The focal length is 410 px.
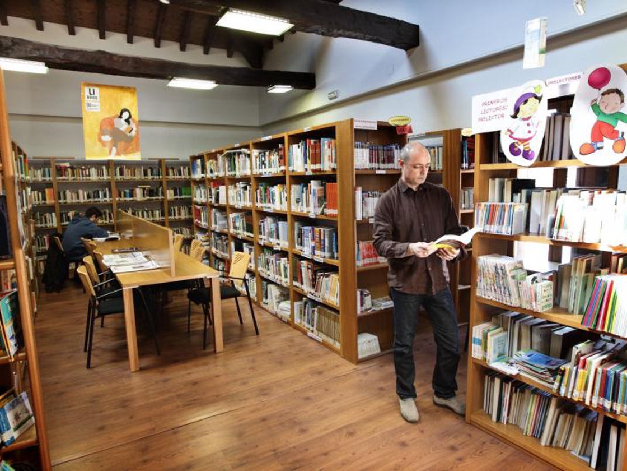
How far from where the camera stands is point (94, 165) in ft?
27.3

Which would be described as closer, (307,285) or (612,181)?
(612,181)

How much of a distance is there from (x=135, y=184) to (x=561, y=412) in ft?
28.4

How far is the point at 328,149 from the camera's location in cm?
386

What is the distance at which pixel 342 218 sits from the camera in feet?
12.4

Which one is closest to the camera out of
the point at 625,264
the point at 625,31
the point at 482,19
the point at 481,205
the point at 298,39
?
the point at 625,264

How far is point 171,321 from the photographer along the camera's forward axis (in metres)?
5.15

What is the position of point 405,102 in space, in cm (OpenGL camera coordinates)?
(125, 180, -559)

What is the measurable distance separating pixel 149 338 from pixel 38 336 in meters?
1.35

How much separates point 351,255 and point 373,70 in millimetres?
3437

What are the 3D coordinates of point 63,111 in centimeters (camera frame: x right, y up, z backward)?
(-481, 238, -785)

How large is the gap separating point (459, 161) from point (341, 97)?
2873mm

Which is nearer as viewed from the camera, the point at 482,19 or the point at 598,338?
the point at 598,338

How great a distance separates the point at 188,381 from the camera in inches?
141

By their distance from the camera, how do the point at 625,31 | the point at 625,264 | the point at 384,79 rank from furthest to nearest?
the point at 384,79 → the point at 625,31 → the point at 625,264

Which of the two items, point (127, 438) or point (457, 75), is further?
point (457, 75)

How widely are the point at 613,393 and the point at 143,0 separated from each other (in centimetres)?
876

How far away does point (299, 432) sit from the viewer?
2776mm

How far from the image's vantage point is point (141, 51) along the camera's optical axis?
8192 millimetres

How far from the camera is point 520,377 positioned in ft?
8.10

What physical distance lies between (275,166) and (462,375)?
2973 mm

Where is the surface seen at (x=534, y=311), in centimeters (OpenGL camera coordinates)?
(126, -43, -237)

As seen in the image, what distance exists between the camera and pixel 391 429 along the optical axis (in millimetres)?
2776
